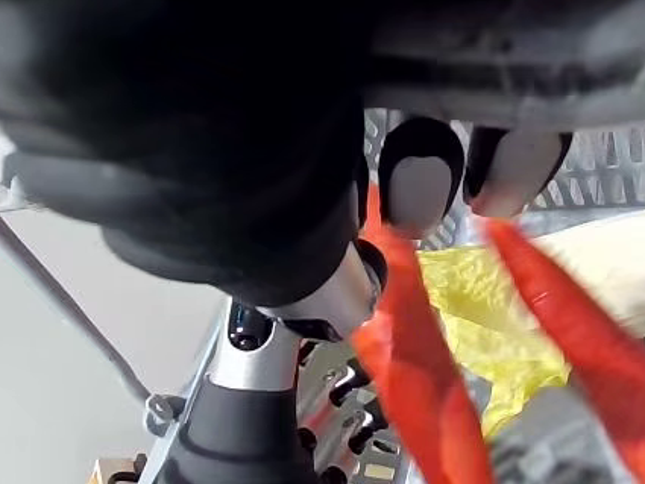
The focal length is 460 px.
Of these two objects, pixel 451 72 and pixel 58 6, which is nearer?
pixel 58 6

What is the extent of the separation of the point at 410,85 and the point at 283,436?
15.5 centimetres

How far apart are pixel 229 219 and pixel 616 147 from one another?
32.9 cm

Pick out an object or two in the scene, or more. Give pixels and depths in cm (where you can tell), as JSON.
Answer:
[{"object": "peppers", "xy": [424, 401], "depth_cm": 19.7}, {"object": "pale yellow vegetable", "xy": [644, 272]}]

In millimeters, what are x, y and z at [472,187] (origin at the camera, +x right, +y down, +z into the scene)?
(36, -13, 110)

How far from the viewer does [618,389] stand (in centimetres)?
20.5

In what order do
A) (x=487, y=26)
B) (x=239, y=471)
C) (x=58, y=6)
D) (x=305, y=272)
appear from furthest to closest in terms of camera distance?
(x=239, y=471) → (x=305, y=272) → (x=487, y=26) → (x=58, y=6)

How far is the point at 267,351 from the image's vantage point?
0.183 m

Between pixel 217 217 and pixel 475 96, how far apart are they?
48mm

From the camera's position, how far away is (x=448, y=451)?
19.0 centimetres

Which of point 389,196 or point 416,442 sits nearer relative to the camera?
point 389,196

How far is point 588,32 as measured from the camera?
6.6cm

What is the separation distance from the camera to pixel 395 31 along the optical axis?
7.0 centimetres

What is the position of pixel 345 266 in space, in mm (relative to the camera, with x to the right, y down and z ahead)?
(5, 6, 107)

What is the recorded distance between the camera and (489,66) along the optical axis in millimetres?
73

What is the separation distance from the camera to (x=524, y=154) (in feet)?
0.320

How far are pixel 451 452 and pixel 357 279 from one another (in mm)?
117

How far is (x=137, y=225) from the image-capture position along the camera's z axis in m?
0.071
